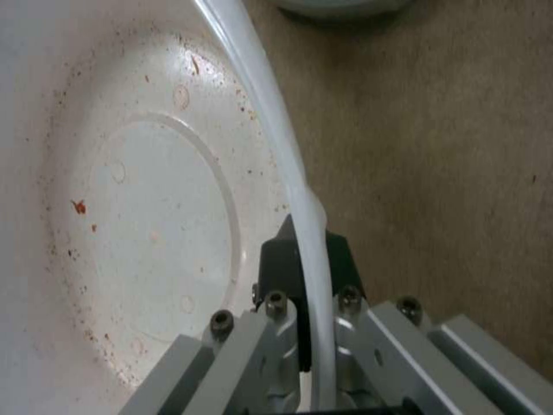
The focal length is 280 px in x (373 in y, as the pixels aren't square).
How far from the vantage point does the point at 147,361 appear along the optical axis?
0.636 ft

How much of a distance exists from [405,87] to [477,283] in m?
0.389

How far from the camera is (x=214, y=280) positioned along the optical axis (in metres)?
0.180

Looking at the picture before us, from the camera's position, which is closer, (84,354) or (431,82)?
(84,354)

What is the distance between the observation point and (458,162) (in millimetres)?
647

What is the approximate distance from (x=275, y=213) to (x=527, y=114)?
2.287 feet

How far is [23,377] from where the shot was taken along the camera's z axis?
172 millimetres

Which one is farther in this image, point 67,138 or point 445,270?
point 445,270

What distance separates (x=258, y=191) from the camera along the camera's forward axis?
0.166 metres

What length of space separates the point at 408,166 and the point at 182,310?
64.3 cm

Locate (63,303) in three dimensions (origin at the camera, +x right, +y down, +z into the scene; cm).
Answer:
(-14.8, 5.0, 19.4)

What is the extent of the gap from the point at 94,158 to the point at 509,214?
2.557 feet

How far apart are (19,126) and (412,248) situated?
0.743 m

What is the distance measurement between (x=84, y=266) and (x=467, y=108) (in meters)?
0.736

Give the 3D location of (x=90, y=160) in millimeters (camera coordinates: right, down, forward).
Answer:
(-125, -24, 189)

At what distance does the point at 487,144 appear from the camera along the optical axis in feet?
2.041

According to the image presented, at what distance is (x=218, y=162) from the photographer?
17.3 centimetres

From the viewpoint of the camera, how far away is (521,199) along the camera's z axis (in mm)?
614

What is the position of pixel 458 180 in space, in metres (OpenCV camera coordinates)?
(0.425, -0.049, 0.651)

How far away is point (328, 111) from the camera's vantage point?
2.414 ft

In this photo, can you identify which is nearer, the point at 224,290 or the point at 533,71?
the point at 224,290
